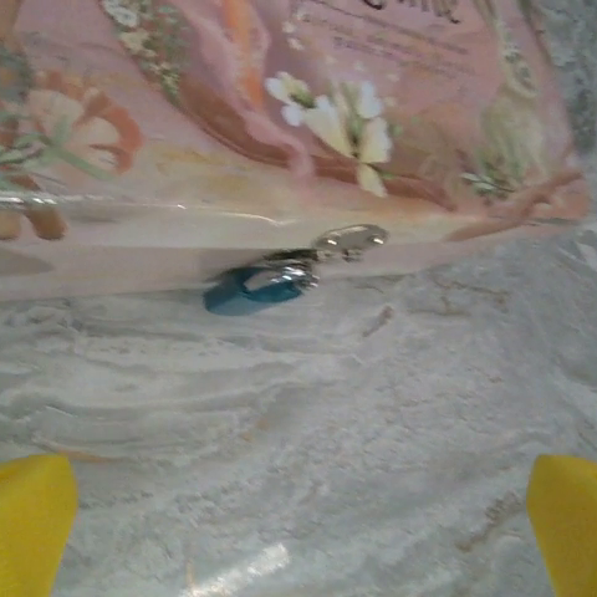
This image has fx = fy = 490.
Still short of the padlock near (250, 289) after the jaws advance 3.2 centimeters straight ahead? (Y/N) Y
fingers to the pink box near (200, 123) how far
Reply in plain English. 7.1 centimeters away.
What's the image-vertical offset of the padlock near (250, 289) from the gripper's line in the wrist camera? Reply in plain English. It's 1.2 centimeters up.
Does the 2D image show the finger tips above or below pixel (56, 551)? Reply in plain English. In the 2D image, the finger tips are above pixel (56, 551).
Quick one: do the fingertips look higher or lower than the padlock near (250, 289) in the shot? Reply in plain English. In the shot, the fingertips appear lower than the padlock near (250, 289).
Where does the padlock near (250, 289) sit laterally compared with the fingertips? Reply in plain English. Should be 1.5 centimeters to the left.
